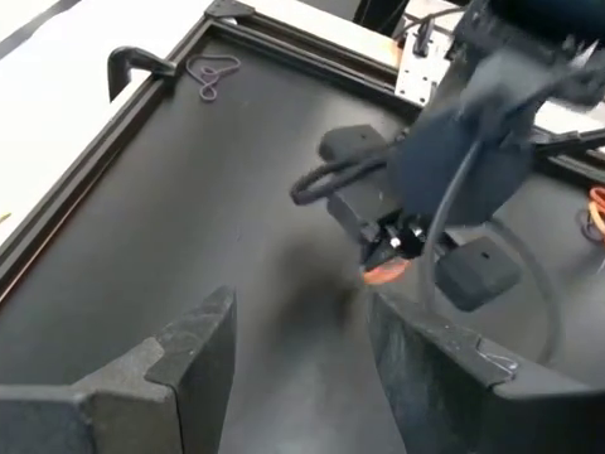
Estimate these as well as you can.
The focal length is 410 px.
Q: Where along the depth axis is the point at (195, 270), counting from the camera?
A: approximately 0.38 meters
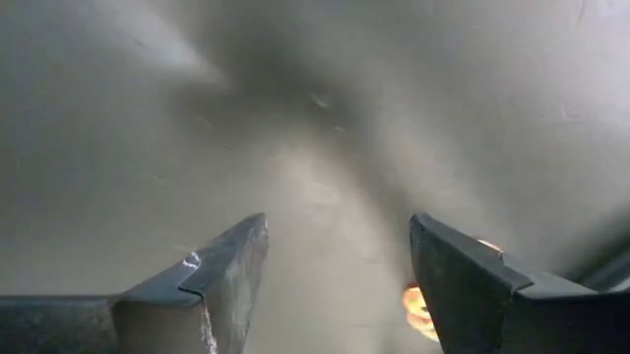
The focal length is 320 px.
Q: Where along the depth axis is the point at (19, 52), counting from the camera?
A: approximately 0.15 meters
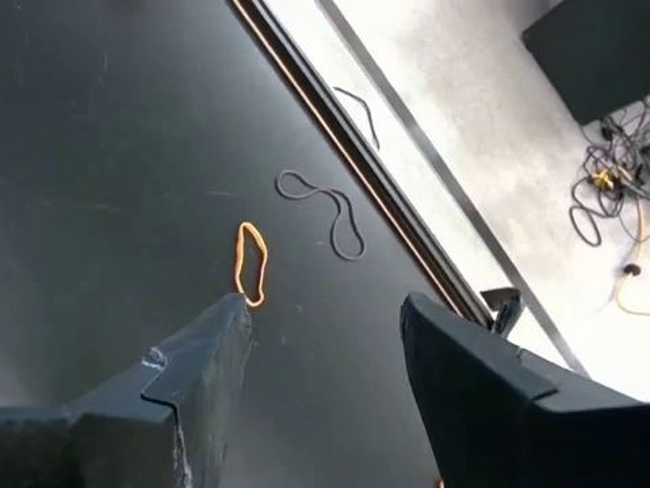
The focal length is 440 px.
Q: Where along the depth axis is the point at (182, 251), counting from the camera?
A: approximately 0.38 meters
